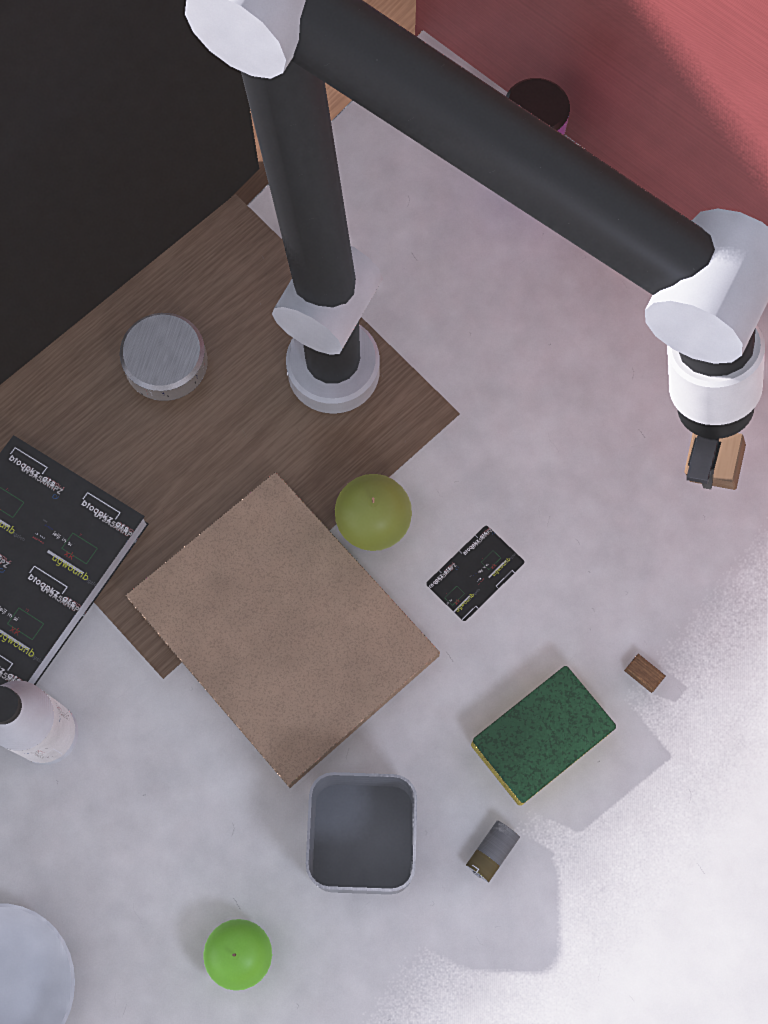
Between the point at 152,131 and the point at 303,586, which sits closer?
the point at 303,586

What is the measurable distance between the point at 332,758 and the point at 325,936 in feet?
0.53

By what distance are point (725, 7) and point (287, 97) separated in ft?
1.50

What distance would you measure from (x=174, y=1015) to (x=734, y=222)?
0.83 metres

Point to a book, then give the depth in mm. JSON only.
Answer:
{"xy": [52, 555], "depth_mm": 1338}

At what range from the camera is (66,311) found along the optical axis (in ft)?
6.79

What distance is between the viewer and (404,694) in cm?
132.9

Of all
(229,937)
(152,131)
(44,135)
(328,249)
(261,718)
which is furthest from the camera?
(152,131)

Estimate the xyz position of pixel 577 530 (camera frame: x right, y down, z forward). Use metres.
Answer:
(0.191, 0.018, 1.378)

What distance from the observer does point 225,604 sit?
1.33 meters

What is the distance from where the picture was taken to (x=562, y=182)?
2.944 feet

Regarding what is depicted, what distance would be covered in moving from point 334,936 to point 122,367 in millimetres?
585

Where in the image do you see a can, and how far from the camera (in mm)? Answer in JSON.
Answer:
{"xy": [163, 356], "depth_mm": 1390}

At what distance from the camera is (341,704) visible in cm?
130.1

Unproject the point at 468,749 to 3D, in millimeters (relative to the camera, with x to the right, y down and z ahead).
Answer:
(80, 224, 1314)

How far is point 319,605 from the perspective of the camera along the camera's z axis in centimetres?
132.9

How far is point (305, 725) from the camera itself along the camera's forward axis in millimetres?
1295

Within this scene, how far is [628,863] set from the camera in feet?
4.21

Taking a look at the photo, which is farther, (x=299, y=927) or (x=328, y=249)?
(x=299, y=927)
